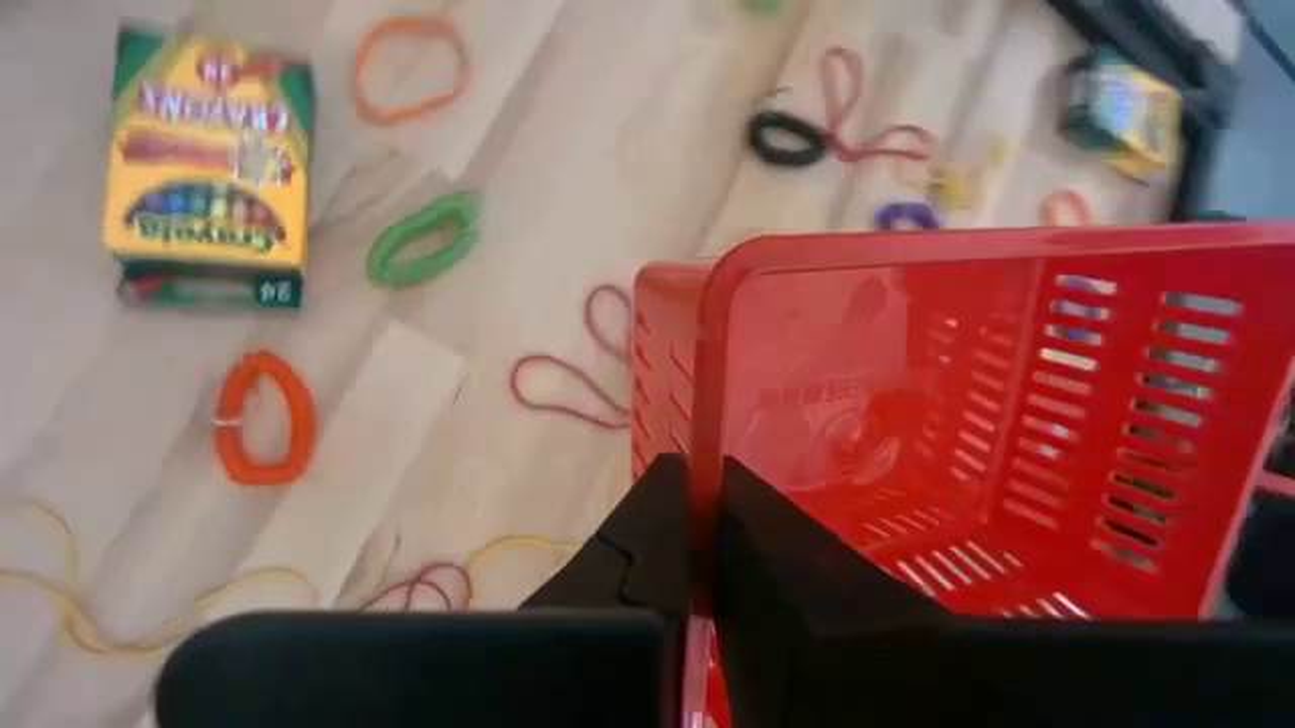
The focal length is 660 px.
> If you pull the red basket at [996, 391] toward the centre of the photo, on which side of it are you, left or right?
left
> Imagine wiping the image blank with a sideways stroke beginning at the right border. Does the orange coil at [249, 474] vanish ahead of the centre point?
no
